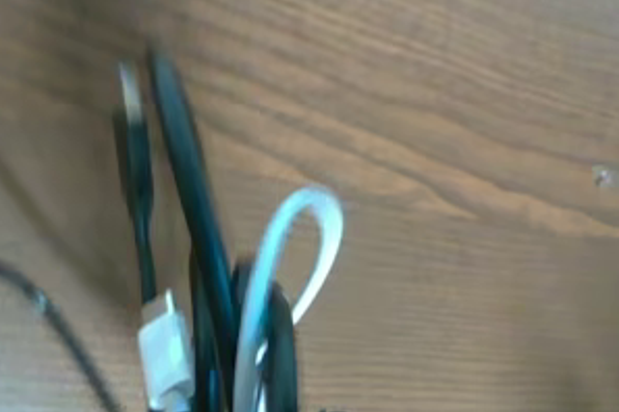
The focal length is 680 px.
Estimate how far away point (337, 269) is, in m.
0.324
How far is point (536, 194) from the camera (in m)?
0.393
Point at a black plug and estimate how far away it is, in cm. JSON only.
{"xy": [127, 121], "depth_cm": 28.1}
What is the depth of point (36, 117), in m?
0.263
